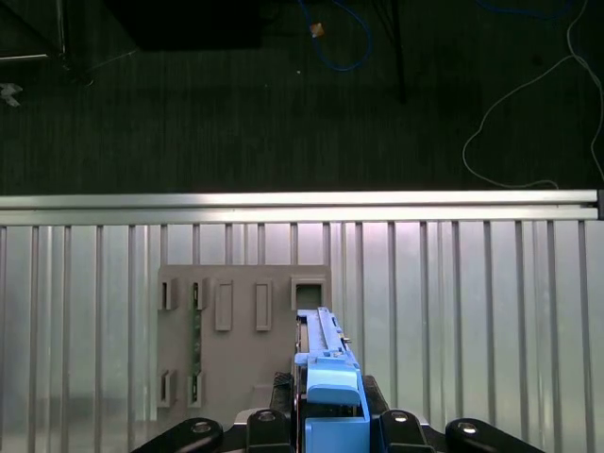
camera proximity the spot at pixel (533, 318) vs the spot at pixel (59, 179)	The spot at pixel (533, 318).
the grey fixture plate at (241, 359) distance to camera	0.44 m.
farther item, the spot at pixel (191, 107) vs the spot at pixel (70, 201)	The spot at pixel (191, 107).
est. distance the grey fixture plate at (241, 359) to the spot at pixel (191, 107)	1.09 m.
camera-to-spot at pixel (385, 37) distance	1.31 m.
